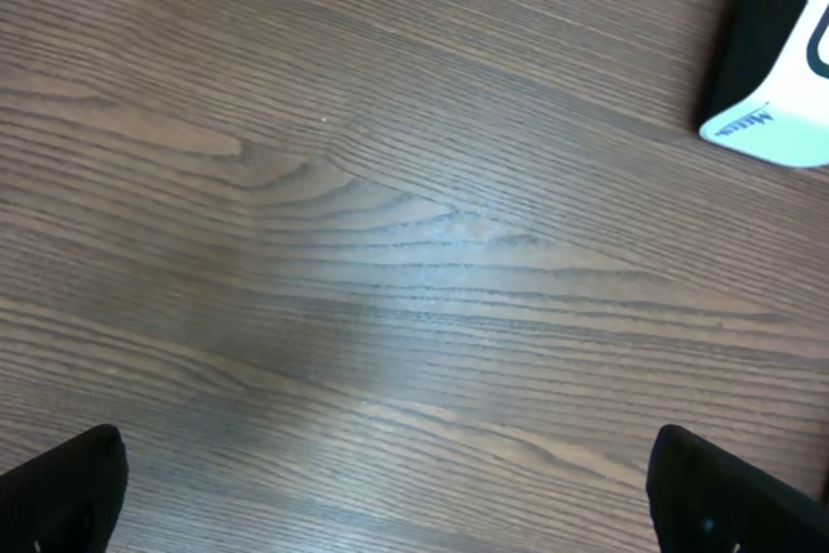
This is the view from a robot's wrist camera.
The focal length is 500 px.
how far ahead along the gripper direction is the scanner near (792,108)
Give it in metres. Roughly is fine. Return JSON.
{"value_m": 0.21}

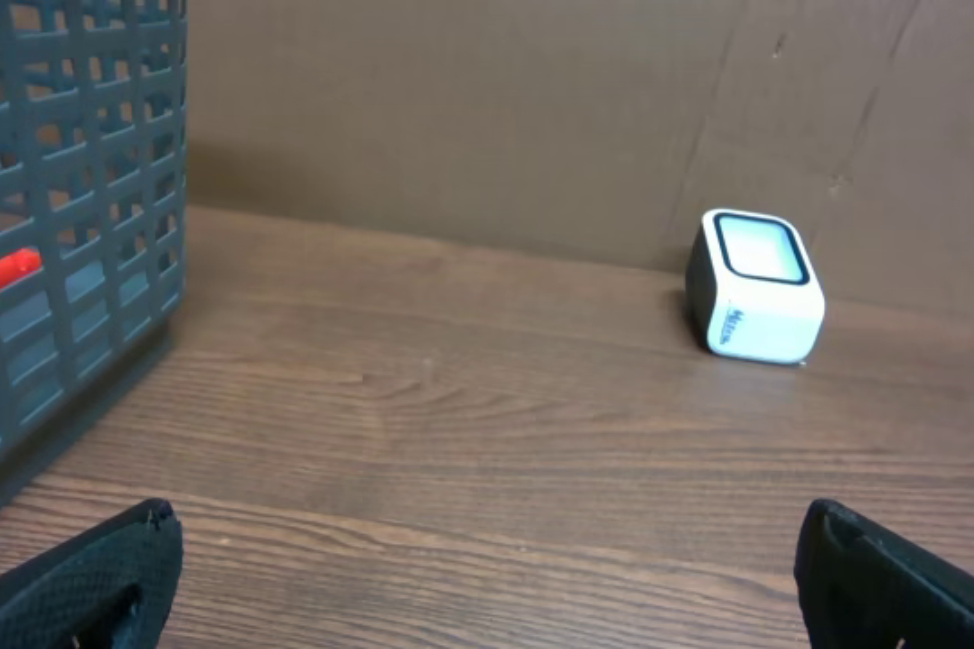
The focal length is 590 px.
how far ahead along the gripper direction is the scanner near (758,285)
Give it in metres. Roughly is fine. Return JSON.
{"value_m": 0.37}

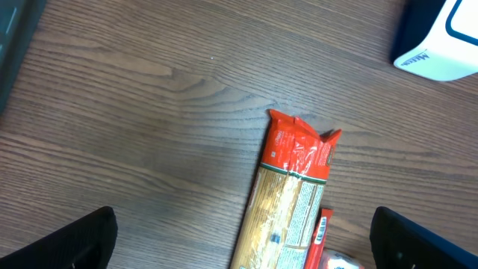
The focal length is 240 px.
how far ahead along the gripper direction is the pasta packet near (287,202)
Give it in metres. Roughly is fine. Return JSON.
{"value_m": 0.14}

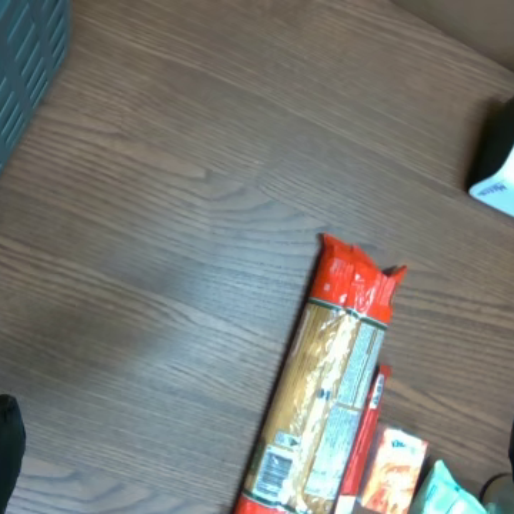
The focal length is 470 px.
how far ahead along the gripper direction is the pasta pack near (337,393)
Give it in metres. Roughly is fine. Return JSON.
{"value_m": 0.25}

